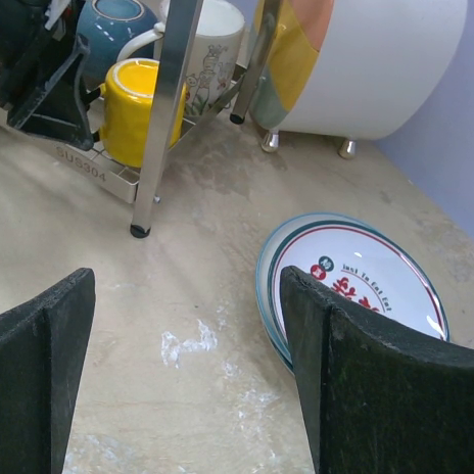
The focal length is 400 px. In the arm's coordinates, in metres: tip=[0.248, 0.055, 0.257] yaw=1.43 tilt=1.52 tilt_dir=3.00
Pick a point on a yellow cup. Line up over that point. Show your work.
Yellow cup: at (128, 88)
Spot straight below the gripper: (138, 418)
Error right in the image ≈ -0.041 m
Error up in the image ≈ 0.269 m
Image right, in the arm's axes = (cos(yaw), sin(yaw)) = (cos(1.43), sin(1.43)) = (0.140, 0.990)
Image up, in the arm's axes = (-sin(yaw), cos(yaw)) = (-0.990, 0.140)
Move = error right × image right + error up × image up = -0.041 × (0.140, 0.990) + 0.269 × (-0.990, 0.140) = (-0.272, -0.003) m
Goal = tip + move = (0.248, 0.055) + (-0.272, -0.003) = (-0.024, 0.052) m
Distance to move = √((-0.272)² + (-0.003)²) = 0.272 m
Already lined up (within 0.02 m)? 0.272 ≥ 0.02, so no
